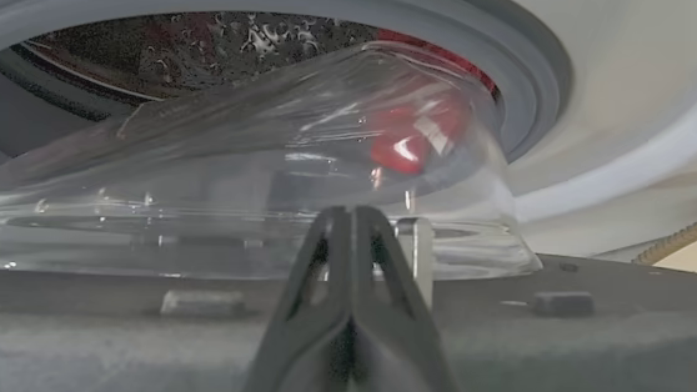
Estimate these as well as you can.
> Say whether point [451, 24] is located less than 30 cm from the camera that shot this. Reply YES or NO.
YES
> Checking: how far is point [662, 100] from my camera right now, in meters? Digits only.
0.257
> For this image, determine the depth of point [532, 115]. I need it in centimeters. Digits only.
26.8
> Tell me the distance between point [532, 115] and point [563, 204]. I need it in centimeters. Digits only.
12.3
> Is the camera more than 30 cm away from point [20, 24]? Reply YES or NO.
NO
